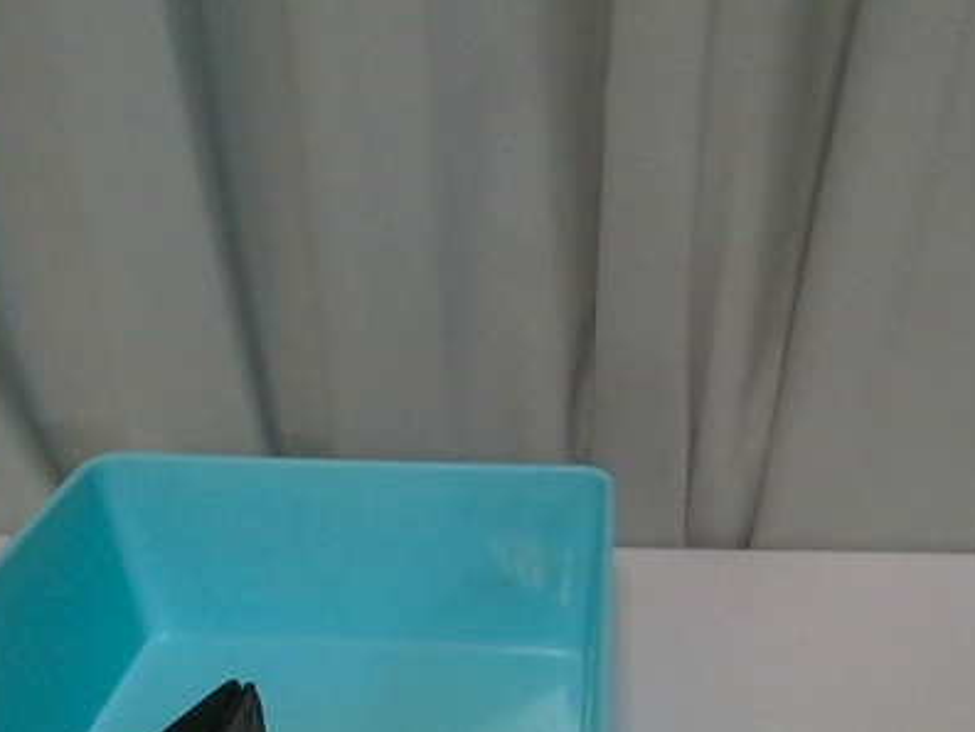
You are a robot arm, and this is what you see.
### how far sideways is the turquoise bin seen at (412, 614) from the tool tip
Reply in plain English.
The arm's lateral step to align the jaws with the turquoise bin is 78 mm to the left.

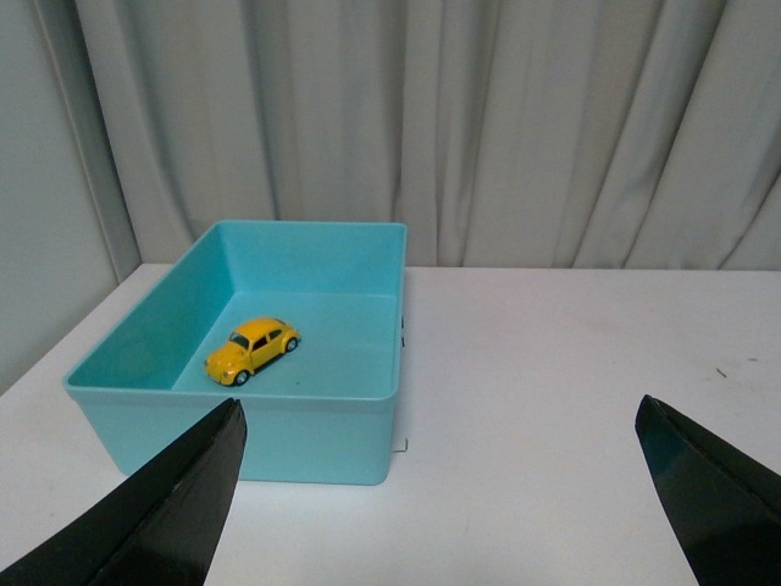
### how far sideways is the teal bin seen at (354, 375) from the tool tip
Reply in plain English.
The arm's lateral step to align the jaws with the teal bin is 44 mm to the left.

